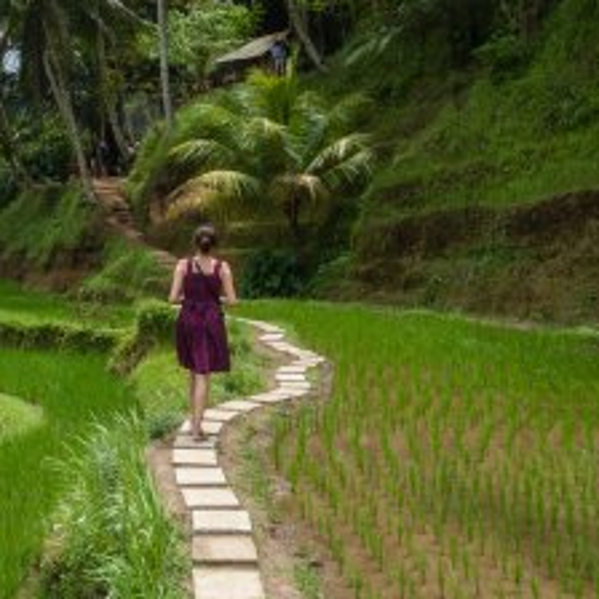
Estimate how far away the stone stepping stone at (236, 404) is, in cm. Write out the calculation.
Opposite edges: (217, 404), (260, 405)
True size ≈ 32.6 cm
Size in the image = √((260 - 217)² + (405 - 404)²) = 43 px
Focal length ≈ 900 px
Depth = focal length · true size / size in the image = 900 · 32.6 / 43 = 682.3 cm
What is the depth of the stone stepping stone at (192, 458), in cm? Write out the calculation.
Opposite edges: (172, 457), (217, 458)
True size ≈ 27.2 cm
Size in the image = √((217 - 172)² + (458 - 457)²) = 45 px
Depth = focal length · true size / size in the image = 900 · 27.2 / 45 = 544.0 cm
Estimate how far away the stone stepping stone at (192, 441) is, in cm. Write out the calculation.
Opposite edges: (173, 441), (216, 442)
True size ≈ 27.7 cm
Size in the image = √((216 - 173)² + (442 - 441)²) = 43 px
Depth = focal length · true size / size in the image = 900 · 27.7 / 43 = 579.8 cm
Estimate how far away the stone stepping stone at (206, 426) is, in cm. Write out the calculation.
Opposite edges: (180, 426), (222, 427)
True size ≈ 29.0 cm
Size in the image = √((222 - 180)² + (427 - 426)²) = 42 px
Depth = focal length · true size / size in the image = 900 · 29.0 / 42 = 621.4 cm
